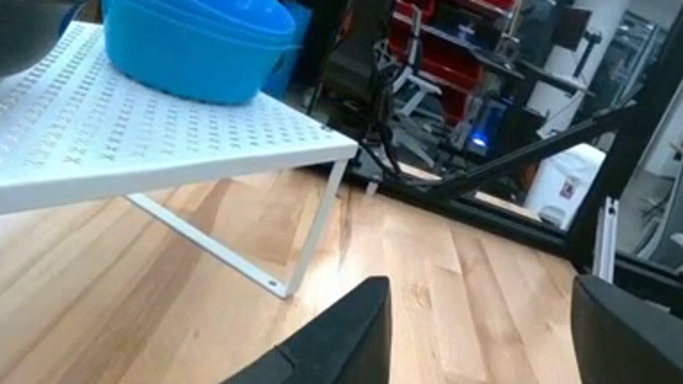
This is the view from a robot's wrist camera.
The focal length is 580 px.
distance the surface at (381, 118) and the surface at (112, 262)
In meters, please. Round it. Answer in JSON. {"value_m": 0.39}
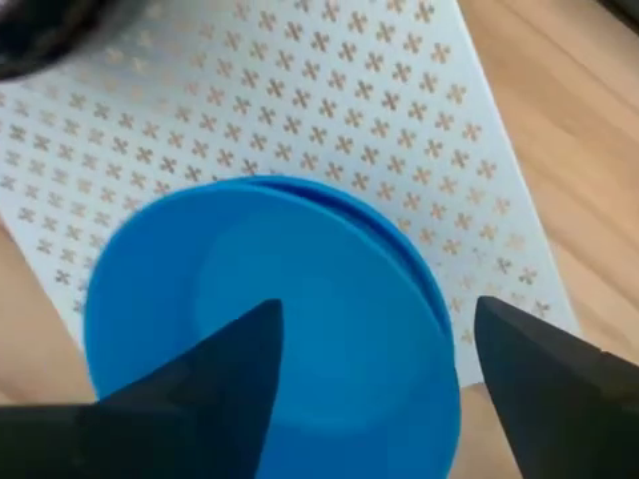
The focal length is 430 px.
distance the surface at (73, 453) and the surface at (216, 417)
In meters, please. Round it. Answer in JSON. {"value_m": 0.03}
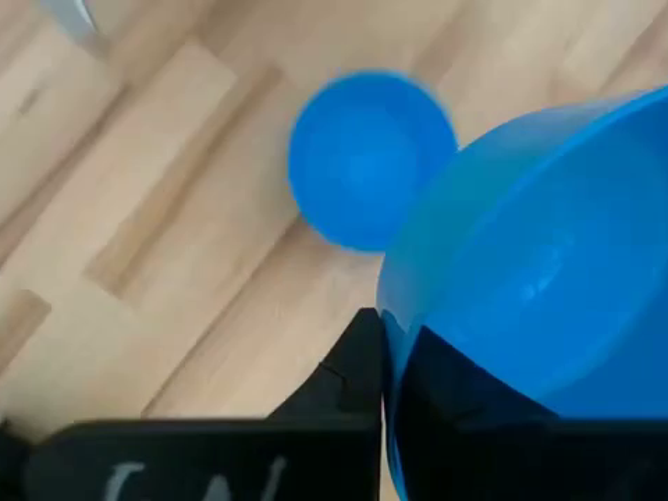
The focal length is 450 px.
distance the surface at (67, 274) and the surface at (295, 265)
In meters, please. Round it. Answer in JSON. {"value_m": 0.16}
